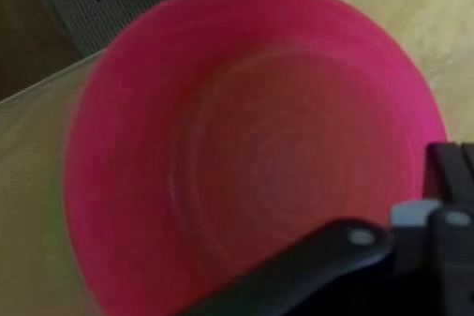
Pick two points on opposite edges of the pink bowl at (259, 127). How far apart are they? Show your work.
Actual size ≈ 9.8 cm
Edges: (65, 207), (404, 52)
Apparent size = √((404 - 65)² + (207 - 52)²) = 373 px
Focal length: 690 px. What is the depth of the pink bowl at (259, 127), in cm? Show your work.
Distance from the camera = focal length · actual size / apparent size = 690 · 9.8 / 373 = 18.1 cm
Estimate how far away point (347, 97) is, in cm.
19.7
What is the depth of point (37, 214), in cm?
27.4
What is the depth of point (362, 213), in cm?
20.1
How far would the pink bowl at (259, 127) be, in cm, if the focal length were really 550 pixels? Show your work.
Distance from the camera = focal length · actual size / apparent size = 550 · 9.8 / 373 = 14.5 cm
